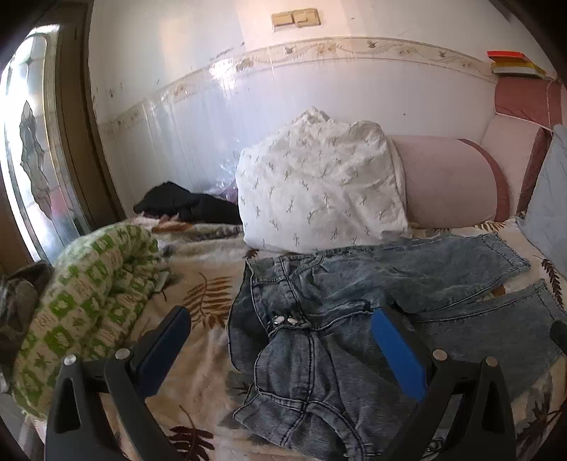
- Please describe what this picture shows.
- A dark denim garment lies on a leaf-patterned sheet, with pillows and folded bedding around it and the parts of a gripper visible along the lower edge.
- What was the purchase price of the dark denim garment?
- The purchase price of the garment cannot be determined from the photo.
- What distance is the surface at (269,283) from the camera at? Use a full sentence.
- The camera sees the surface at (269,283) at a depth of 36.0 centimeters.
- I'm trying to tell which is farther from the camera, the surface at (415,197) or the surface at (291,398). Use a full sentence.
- Measured from the camera, the farther of the surface at (415,197) and the surface at (291,398) is the surface at (415,197).
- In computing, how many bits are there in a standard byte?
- Eight bits
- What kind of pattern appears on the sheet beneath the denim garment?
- Dark, fern-like leaves
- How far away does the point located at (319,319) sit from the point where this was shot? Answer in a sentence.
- The distance between the camera and the point located at (319,319) comes out to 26.6 centimeters.
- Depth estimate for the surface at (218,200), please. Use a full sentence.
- From the viewpoint of this photo, the surface at (218,200) is 57.5 centimeters away.
